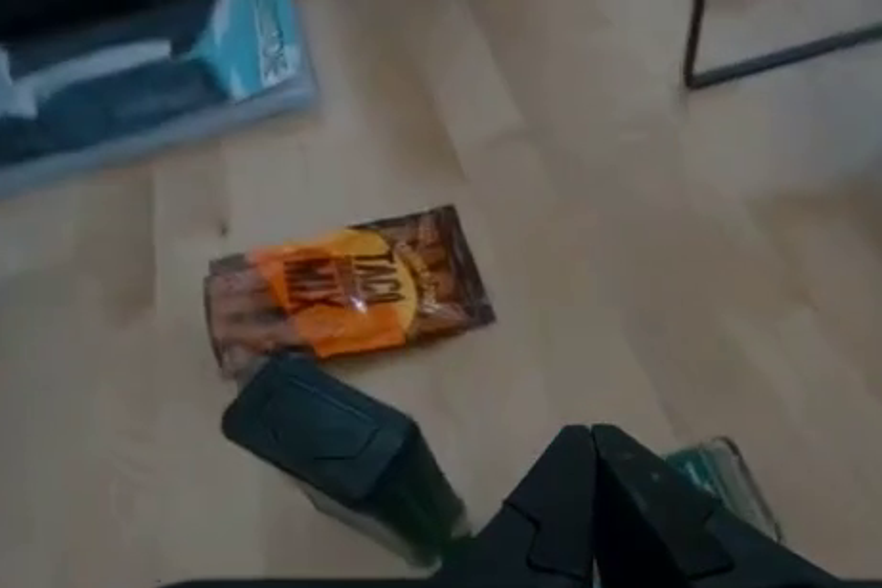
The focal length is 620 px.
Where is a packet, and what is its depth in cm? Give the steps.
Position in the image: (368, 288)
Edge pixels: (209, 322), (474, 265)
Size in pixels = sqrt((474 - 209)^2 + (322 - 265)^2) = 271 px
Real size ≈ 12.3 cm
Depth = focal length * real size / size in pixels = 620 * 12.3 / 271 = 28.1 cm
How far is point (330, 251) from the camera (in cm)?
30.2
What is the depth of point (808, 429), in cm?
25.6
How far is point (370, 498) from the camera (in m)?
0.173
